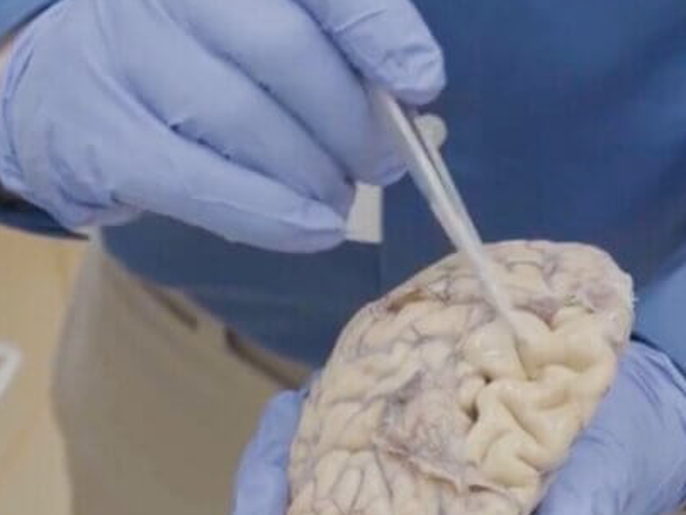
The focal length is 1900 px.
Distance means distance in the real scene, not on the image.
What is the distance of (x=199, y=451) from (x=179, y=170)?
0.28 meters

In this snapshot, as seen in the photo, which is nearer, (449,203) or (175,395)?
(449,203)

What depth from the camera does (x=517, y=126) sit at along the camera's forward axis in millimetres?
724

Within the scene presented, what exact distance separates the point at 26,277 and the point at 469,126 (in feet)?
2.10

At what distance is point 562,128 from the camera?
724 mm

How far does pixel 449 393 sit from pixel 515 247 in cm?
7

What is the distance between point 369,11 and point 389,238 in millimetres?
173

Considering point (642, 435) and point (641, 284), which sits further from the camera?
point (641, 284)

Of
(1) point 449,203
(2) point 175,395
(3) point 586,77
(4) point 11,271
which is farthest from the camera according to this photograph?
(4) point 11,271

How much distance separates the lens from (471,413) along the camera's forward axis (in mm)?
602

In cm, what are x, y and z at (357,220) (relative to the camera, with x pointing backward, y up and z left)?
(-75, 1, -1)

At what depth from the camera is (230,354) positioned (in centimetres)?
84

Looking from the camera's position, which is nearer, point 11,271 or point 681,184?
point 681,184

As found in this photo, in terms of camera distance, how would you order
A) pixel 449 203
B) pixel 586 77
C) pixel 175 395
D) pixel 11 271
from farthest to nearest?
pixel 11 271 → pixel 175 395 → pixel 586 77 → pixel 449 203

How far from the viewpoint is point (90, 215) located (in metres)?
0.66

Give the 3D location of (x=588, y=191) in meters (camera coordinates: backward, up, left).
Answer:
(-0.74, 0.03, -0.10)

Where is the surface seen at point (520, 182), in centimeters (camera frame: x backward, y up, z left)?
(-74, 3, -7)

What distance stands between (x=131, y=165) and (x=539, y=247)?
0.46 ft

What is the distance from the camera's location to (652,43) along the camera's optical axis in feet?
2.33

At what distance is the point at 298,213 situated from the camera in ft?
2.01

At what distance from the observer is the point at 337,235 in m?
0.63

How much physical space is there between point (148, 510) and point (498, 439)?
1.14ft

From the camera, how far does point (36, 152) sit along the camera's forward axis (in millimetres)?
654
